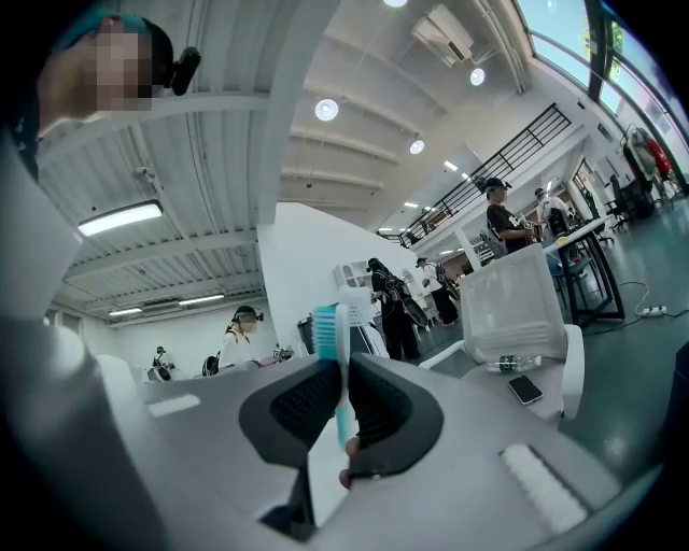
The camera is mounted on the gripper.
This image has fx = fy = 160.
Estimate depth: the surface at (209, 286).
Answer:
Depth: 309.8 cm.
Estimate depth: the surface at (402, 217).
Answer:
Depth: 684.5 cm.
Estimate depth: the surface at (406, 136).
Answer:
Depth: 449.9 cm.
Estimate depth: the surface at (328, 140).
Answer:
Depth: 410.5 cm.
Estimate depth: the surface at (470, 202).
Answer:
Depth: 402.1 cm.
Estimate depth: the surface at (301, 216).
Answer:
Depth: 328.5 cm.
